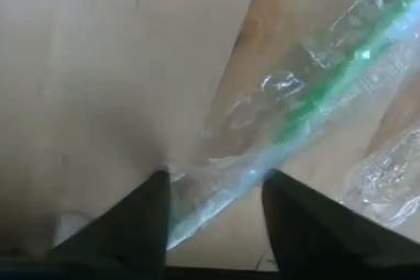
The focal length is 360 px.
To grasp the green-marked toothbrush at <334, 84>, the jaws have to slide right.
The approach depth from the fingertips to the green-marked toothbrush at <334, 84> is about 0.01 metres.
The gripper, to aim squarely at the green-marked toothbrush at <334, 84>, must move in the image up.
